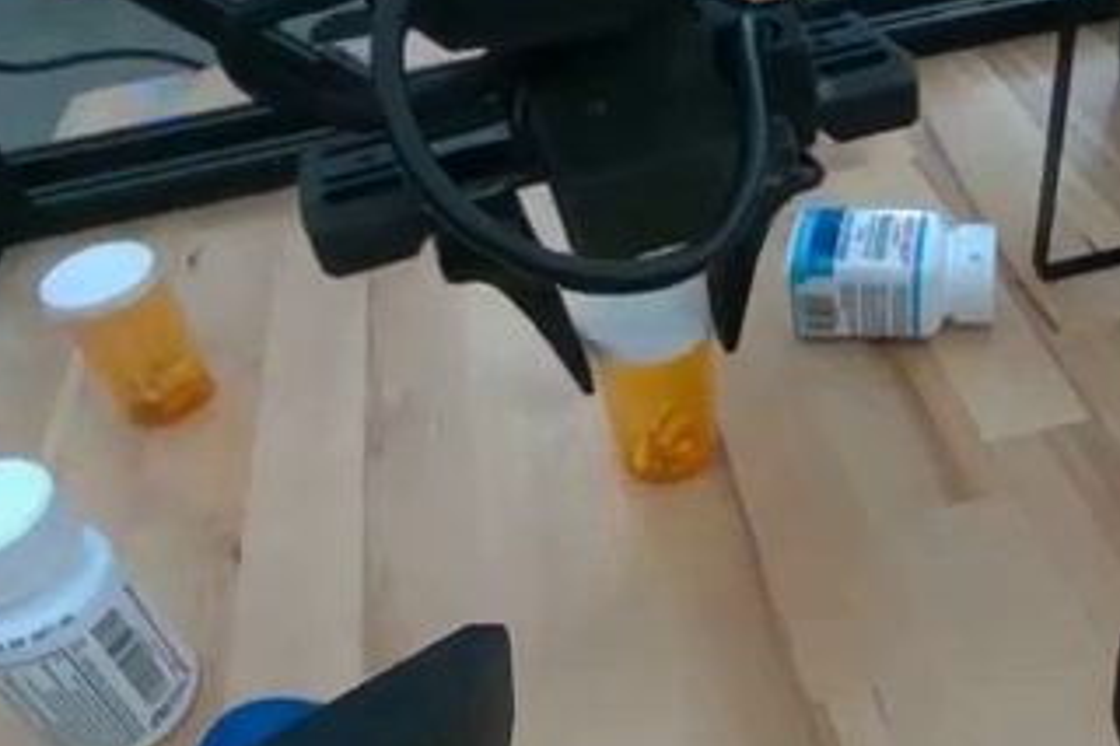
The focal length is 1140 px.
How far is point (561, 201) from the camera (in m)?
0.276
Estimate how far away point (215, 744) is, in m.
0.252
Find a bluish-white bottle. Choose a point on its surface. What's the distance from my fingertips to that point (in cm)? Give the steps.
Where the fingertips would meet: pixel (832, 670), depth ≈ 10.9 cm
Bluish-white bottle: pixel (887, 264), depth ≈ 44.4 cm
Forward = object depth - fingertip depth = 44.4 - 10.9 = 33.5 cm
Right of the fingertips ≈ 5.4 cm
Down from the fingertips ≈ -10.1 cm
Total distance = √(forward² + right² + down²) = √(33.5² + 5.4² + (-10.1)²) = 35.4 cm
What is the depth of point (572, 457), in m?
0.439
